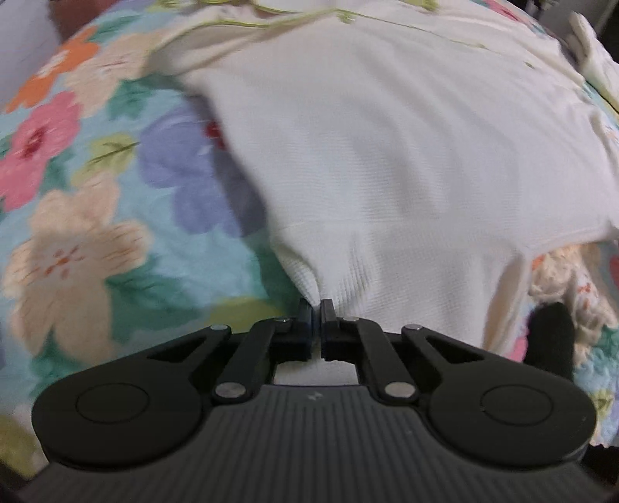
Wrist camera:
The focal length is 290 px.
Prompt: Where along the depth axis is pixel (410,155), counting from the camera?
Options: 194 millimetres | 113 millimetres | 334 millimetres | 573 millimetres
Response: 194 millimetres

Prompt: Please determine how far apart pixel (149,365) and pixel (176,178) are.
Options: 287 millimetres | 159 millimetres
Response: 159 millimetres

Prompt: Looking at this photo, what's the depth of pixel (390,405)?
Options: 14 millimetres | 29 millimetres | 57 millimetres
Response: 57 millimetres

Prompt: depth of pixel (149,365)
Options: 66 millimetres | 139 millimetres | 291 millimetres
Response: 66 millimetres

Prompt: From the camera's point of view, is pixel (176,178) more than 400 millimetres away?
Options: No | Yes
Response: No

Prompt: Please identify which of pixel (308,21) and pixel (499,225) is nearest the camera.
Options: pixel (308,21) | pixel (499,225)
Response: pixel (499,225)

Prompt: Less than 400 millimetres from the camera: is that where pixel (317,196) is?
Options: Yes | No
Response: Yes

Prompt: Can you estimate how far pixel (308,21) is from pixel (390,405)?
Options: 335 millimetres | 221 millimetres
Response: 335 millimetres

